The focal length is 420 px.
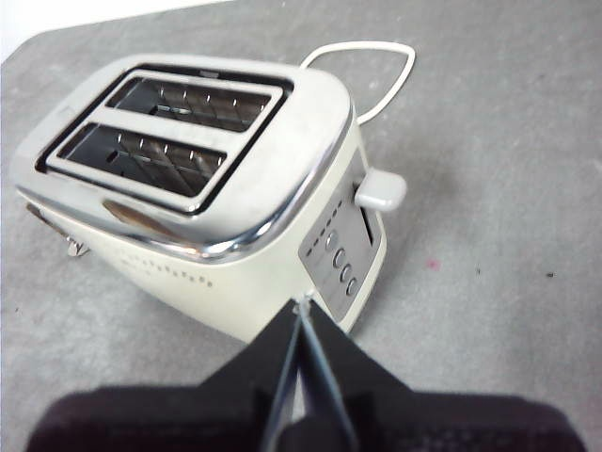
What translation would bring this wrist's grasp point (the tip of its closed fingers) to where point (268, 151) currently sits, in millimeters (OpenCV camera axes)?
(-22, -68, 106)

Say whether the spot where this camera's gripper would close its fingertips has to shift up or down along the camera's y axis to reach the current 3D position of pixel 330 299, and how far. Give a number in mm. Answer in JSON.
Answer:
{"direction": "down", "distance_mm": 25}

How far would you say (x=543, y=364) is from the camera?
0.305 meters

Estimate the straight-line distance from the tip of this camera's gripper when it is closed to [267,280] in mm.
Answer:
104

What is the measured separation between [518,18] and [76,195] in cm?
52.6

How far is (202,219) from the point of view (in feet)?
0.732

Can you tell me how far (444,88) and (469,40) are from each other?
85 millimetres

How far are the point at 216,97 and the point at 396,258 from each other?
20.5 cm

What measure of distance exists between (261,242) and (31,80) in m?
0.819

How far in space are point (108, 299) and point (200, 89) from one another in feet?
0.864

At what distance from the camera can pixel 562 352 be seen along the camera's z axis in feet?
1.003

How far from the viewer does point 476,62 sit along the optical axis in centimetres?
49.4

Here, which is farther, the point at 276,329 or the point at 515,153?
the point at 515,153

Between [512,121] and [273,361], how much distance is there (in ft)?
1.397

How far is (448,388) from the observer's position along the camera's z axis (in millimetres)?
314

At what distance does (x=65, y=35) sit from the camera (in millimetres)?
878

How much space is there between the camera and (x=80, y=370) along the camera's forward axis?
0.409 m

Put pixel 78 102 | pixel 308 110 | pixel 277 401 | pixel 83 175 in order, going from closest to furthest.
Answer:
pixel 277 401 < pixel 308 110 < pixel 83 175 < pixel 78 102

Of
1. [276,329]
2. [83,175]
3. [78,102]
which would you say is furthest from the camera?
[78,102]

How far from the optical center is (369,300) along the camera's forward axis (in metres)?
0.368

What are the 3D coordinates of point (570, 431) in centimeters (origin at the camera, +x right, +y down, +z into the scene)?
(3.4, 2.7, 5.5)

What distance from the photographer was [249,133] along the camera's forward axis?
25.2 centimetres

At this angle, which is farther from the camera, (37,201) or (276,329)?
(37,201)

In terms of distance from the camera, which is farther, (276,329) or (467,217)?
(467,217)

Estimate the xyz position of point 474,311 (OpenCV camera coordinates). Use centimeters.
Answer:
(13.2, 6.9, 33.9)

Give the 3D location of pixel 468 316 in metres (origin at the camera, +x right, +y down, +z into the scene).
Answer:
(0.127, 0.073, 0.338)

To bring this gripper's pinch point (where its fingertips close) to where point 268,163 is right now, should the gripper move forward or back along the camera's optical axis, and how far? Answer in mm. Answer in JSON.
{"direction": "forward", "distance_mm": 100}
